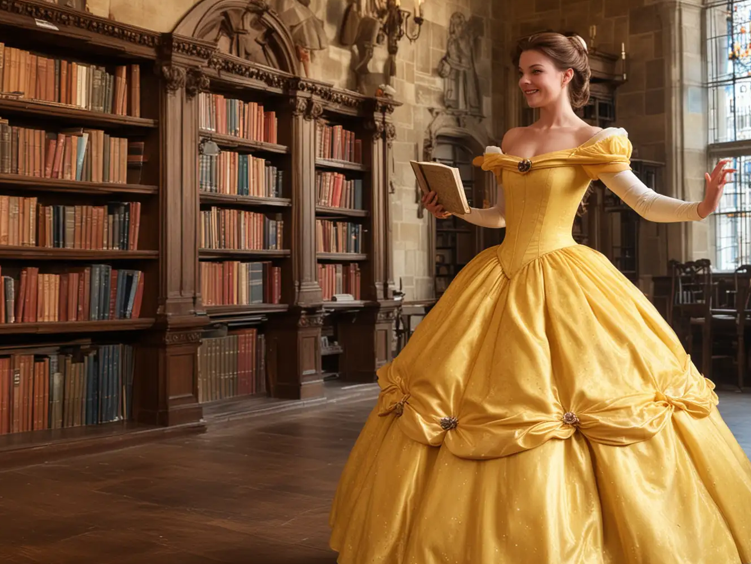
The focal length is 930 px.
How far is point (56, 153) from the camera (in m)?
5.35
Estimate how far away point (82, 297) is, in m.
5.45
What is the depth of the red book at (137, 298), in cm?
580.1
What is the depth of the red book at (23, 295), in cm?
518.4
